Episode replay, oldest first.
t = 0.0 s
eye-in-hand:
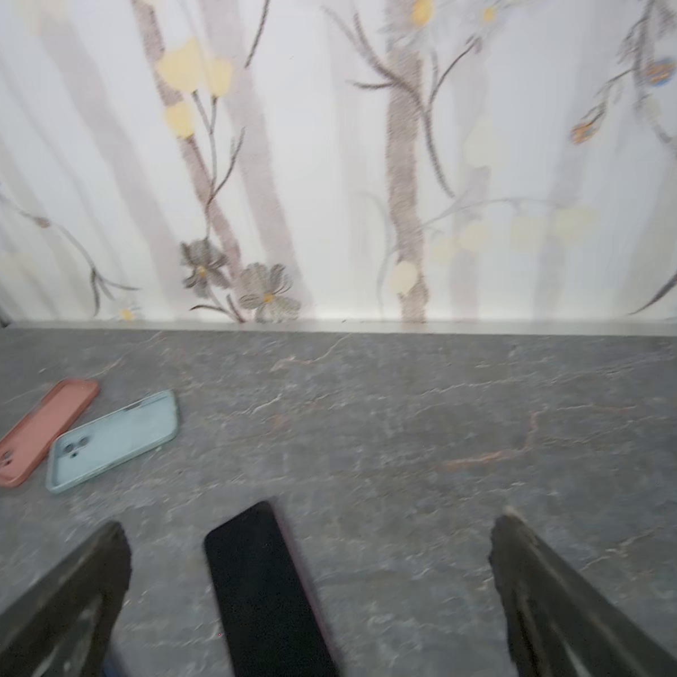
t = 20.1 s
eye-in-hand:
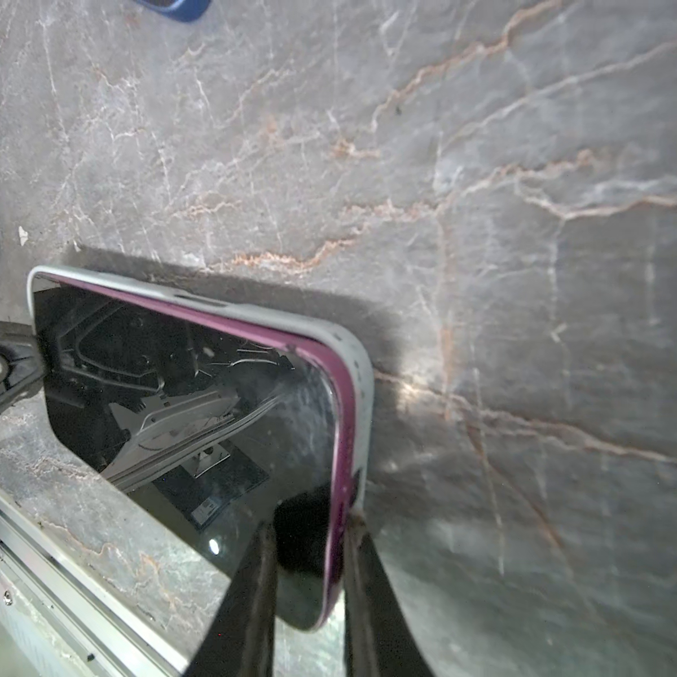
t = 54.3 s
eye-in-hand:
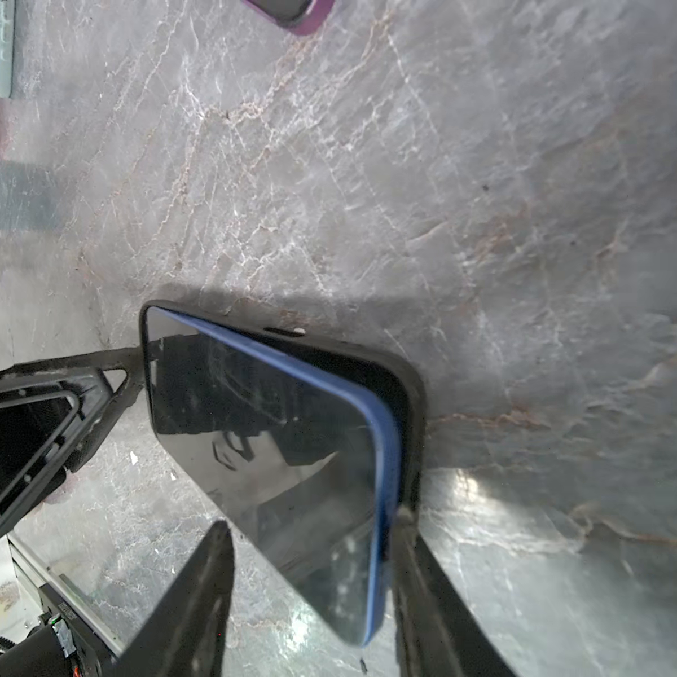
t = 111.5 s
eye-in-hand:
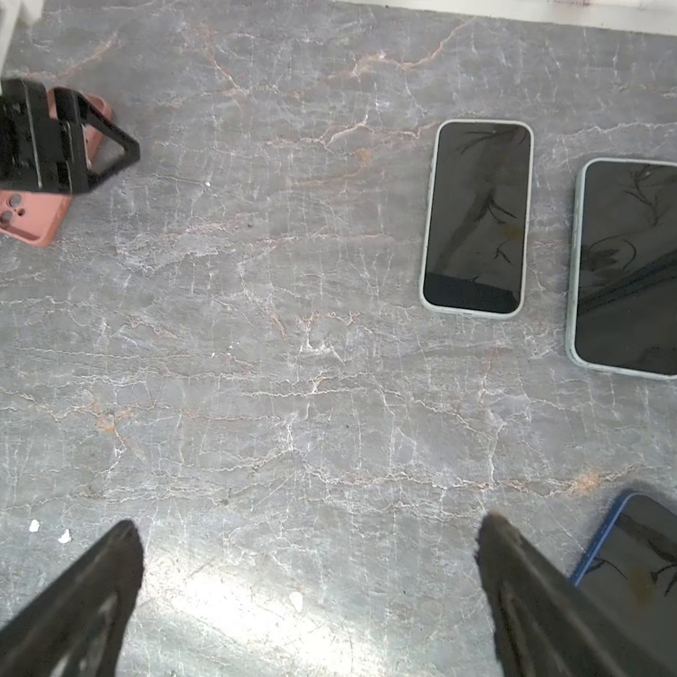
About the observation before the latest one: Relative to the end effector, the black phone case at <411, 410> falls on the right.
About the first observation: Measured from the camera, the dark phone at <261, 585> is 312 mm away.
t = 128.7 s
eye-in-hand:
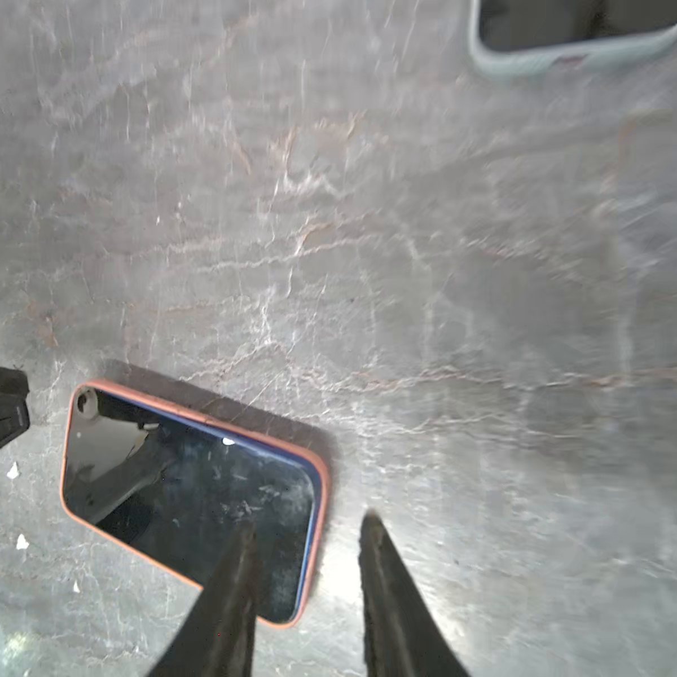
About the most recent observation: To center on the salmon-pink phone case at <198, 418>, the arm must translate left.
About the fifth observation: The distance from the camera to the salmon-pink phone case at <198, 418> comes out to 187 mm.
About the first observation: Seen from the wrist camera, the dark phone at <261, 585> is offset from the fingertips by 36 mm to the left.
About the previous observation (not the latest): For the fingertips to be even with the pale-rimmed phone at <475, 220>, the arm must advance 236 mm.
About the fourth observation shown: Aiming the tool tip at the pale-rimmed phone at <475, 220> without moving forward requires 134 mm to the right and 21 mm up.
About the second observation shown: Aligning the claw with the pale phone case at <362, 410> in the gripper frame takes 14 mm to the right and 31 mm up.
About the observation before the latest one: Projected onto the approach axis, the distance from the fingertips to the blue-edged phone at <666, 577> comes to 83 mm.
